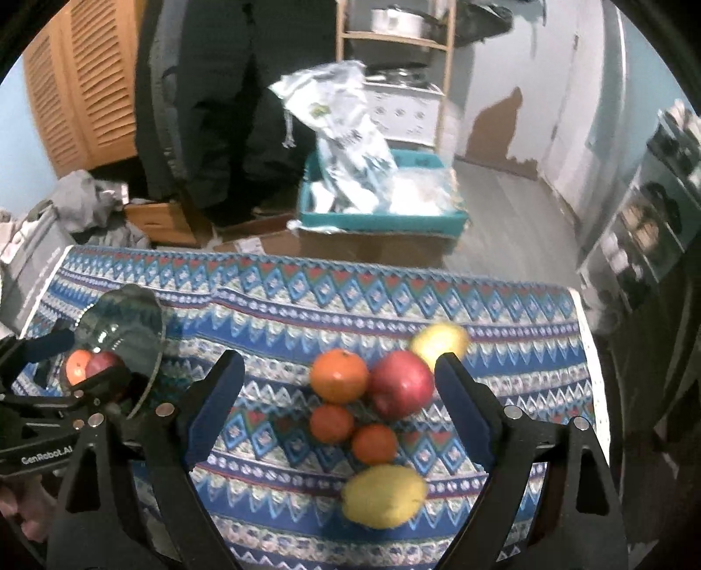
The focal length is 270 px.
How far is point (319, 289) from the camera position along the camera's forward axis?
14.67 inches

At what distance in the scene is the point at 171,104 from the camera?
420mm

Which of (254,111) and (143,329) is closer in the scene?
(143,329)

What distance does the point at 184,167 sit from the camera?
534 mm

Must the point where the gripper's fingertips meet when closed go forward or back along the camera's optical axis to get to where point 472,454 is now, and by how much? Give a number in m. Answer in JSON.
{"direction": "back", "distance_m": 0.061}

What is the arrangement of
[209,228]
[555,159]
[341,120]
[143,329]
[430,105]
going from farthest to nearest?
[555,159], [209,228], [430,105], [341,120], [143,329]

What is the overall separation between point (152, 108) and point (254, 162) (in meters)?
0.32

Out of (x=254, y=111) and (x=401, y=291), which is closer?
(x=401, y=291)

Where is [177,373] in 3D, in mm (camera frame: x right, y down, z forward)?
(-210, 117, 293)

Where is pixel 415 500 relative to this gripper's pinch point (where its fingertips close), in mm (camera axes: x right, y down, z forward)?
(67, 156, 46)

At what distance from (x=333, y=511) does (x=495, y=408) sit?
0.25 metres

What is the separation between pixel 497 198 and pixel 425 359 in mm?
1323

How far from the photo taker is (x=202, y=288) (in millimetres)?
379

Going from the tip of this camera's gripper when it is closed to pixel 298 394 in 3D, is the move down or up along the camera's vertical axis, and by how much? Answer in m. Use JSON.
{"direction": "down", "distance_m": 0.093}

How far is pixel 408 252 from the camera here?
587mm

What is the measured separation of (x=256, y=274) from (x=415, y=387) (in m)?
0.26

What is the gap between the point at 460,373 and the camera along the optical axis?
9.2cm

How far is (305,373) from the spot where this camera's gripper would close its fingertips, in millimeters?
201

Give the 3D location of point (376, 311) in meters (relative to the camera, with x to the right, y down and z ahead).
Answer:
(0.050, 0.038, 0.361)

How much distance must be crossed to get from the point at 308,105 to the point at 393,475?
577mm

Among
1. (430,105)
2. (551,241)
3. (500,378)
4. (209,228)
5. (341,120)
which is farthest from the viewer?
(551,241)

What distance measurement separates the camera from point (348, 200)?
1.849 ft

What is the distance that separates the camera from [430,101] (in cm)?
56.2

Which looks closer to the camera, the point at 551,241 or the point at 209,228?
the point at 209,228

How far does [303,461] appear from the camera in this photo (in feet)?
0.81

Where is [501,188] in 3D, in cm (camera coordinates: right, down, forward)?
(92.9, -54.2, 127.5)

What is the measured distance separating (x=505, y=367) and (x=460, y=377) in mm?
299
